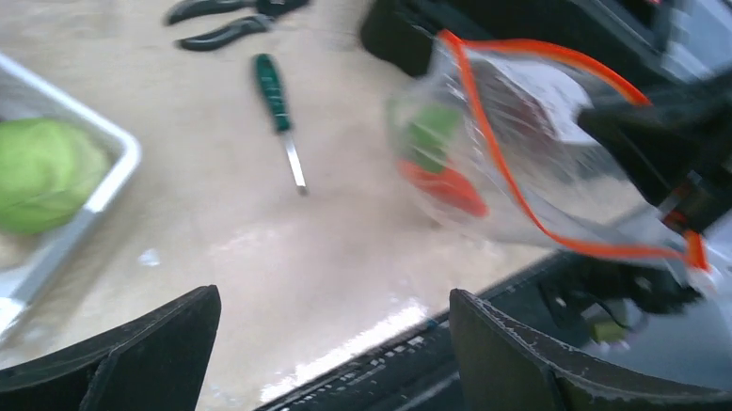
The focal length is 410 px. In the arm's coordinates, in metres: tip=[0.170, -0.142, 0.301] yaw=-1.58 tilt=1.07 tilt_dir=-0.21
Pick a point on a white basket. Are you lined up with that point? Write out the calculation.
White basket: pixel (90, 221)
Spot straight below the gripper: (244, 302)
Gap right in the picture ≈ -0.128 m
Gap up in the picture ≈ 0.058 m
Picture right, in the arm's axes = (cos(yaw), sin(yaw)) = (cos(-1.58), sin(-1.58)) = (-0.009, -1.000)
Picture up, in the arm's axes = (-sin(yaw), cos(yaw)) = (1.000, -0.009)
Move = gap right × picture right + gap up × picture up = -0.128 × (-0.009, -1.000) + 0.058 × (1.000, -0.009) = (0.059, 0.127) m
Target = tip + move = (0.170, -0.142) + (0.059, 0.127) = (0.229, -0.015) m
Distance to move = √(0.059² + 0.127²) = 0.140 m
Lined up (within 0.02 m)? 0.140 ≥ 0.02, so no
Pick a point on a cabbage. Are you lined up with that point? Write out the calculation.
Cabbage: pixel (26, 174)
Spot straight below the gripper: (244, 302)
Gap right in the picture ≈ -0.167 m
Gap up in the picture ≈ 0.085 m
Picture right, in the arm's axes = (cos(yaw), sin(yaw)) = (cos(-1.58), sin(-1.58)) = (-0.009, -1.000)
Picture up, in the arm's axes = (-sin(yaw), cos(yaw)) = (1.000, -0.009)
Move = gap right × picture right + gap up × picture up = -0.167 × (-0.009, -1.000) + 0.085 × (1.000, -0.009) = (0.087, 0.166) m
Target = tip + move = (0.170, -0.142) + (0.087, 0.166) = (0.257, 0.024) m
Distance to move = √(0.087² + 0.166²) = 0.187 m
Lined up (within 0.02 m)? 0.187 ≥ 0.02, so no
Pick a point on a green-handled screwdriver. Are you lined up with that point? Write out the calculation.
Green-handled screwdriver: pixel (276, 103)
Spot straight below the gripper: (244, 302)
Gap right in the picture ≈ 0.018 m
Gap up in the picture ≈ 0.213 m
Picture right, in the arm's axes = (cos(yaw), sin(yaw)) = (cos(-1.58), sin(-1.58)) = (-0.009, -1.000)
Picture up, in the arm's axes = (-sin(yaw), cos(yaw)) = (1.000, -0.009)
Move = gap right × picture right + gap up × picture up = 0.018 × (-0.009, -1.000) + 0.213 × (1.000, -0.009) = (0.213, -0.020) m
Target = tip + move = (0.170, -0.142) + (0.213, -0.020) = (0.383, -0.162) m
Distance to move = √(0.213² + (-0.020)²) = 0.214 m
Lined up (within 0.02 m)? 0.214 ≥ 0.02, so no
